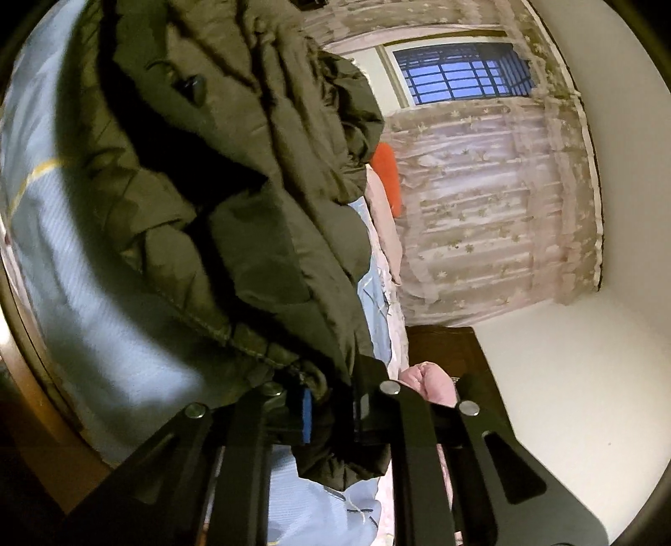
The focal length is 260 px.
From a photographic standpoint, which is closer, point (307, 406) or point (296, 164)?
point (307, 406)

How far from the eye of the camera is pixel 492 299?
1765mm

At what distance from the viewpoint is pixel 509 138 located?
4.285ft

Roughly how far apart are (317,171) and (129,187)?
0.733 feet

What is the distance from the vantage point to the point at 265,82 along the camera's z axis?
206 millimetres

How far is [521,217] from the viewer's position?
1.496 metres

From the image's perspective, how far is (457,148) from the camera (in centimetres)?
144.2

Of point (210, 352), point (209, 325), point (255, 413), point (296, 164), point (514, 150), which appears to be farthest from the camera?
point (514, 150)

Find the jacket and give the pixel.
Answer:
(235,177)

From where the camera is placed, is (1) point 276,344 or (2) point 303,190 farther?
(2) point 303,190

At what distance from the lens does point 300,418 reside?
0.068 meters

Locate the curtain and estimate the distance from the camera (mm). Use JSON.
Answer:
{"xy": [495, 202], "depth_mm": 1515}

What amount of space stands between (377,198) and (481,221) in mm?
869

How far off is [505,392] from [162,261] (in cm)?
173.7

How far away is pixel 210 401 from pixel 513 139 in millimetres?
2054

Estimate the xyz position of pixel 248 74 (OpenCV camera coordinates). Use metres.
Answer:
(-0.073, -0.173, 0.167)

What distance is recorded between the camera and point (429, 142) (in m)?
1.472

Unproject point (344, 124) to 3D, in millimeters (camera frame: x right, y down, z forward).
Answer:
(19, -233, 356)

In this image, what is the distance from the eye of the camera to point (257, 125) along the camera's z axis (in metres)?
0.189

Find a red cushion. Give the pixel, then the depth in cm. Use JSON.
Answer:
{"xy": [388, 177], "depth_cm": 151.4}
